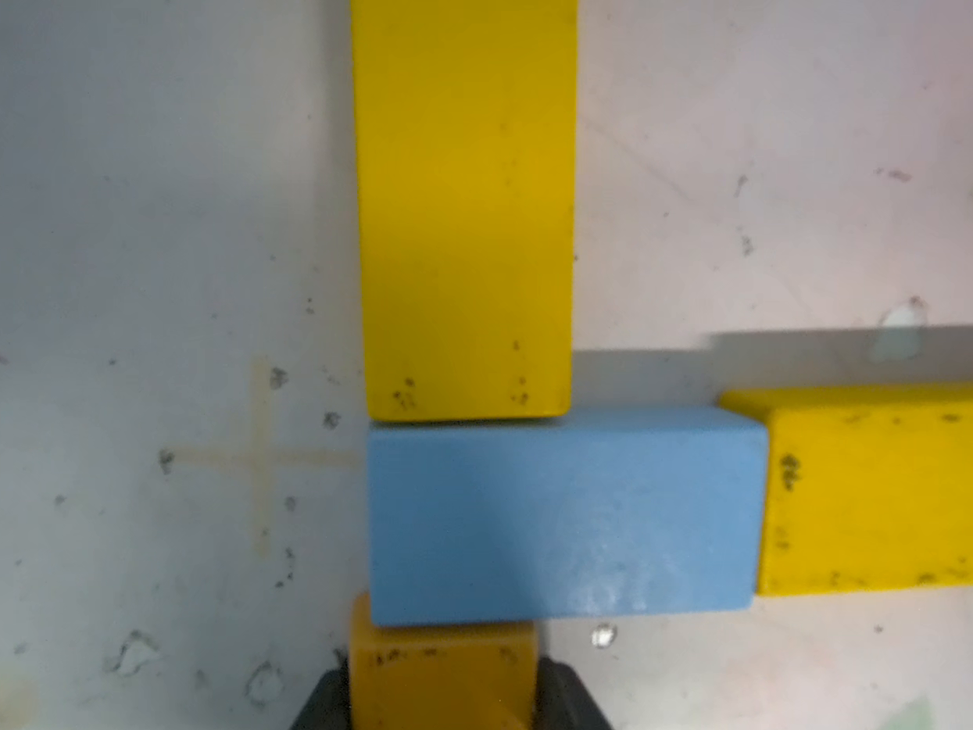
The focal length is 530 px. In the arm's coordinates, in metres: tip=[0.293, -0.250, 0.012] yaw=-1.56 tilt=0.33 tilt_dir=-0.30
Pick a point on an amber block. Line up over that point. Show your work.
Amber block: at (444, 726)
Spot straight below the gripper: (449, 669)
Offset right in the picture: about -0.002 m
Offset up in the picture: about 0.003 m
Picture right, in the arm's axes = (cos(yaw), sin(yaw)) = (cos(-1.56), sin(-1.56)) = (0.011, -1.000)
Picture up, in the arm's axes = (-sin(yaw), cos(yaw)) = (1.000, 0.011)
Move = offset right * picture right + offset up * picture up = -0.002 * (0.011, -1.000) + 0.003 * (1.000, 0.011) = (0.003, 0.002) m
New position = tip + move = (0.293, -0.250) + (0.003, 0.002) = (0.296, -0.248) m
Distance to move = sqrt(0.003^2 + 0.002^2) = 0.004 m
Already lined up (within 0.02 m)? 0.004 < 0.02, so yes
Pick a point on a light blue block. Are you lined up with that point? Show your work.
Light blue block: at (560, 515)
Spot straight below the gripper: (449, 669)
Offset right in the picture: about 0.014 m
Offset up in the picture: about 0.034 m
Picture right, in the arm's axes = (cos(yaw), sin(yaw)) = (cos(-1.56), sin(-1.56)) = (0.011, -1.000)
Picture up, in the arm's axes = (-sin(yaw), cos(yaw)) = (1.000, 0.011)
Move = offset right * picture right + offset up * picture up = 0.014 * (0.011, -1.000) + 0.034 * (1.000, 0.011) = (0.034, -0.014) m
New position = tip + move = (0.293, -0.250) + (0.034, -0.014) = (0.327, -0.264) m
Distance to move = sqrt(0.034^2 + (-0.014)^2) = 0.037 m
Lined up (within 0.02 m)? 0.037 >= 0.02, so no
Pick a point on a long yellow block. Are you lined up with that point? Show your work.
Long yellow block: at (463, 142)
Spot straight below the gripper: (449, 669)
Offset right in the picture: about 0.001 m
Offset up in the picture: about 0.082 m
Picture right, in the arm's axes = (cos(yaw), sin(yaw)) = (cos(-1.56), sin(-1.56)) = (0.011, -1.000)
Picture up, in the arm's axes = (-sin(yaw), cos(yaw)) = (1.000, 0.011)
Move = offset right * picture right + offset up * picture up = 0.001 * (0.011, -1.000) + 0.082 * (1.000, 0.011) = (0.082, 0.000) m
New position = tip + move = (0.293, -0.250) + (0.082, 0.000) = (0.375, -0.250) m
Distance to move = sqrt(0.082^2 + 0.000^2) = 0.082 m
Lined up (within 0.02 m)? 0.082 >= 0.02, so no
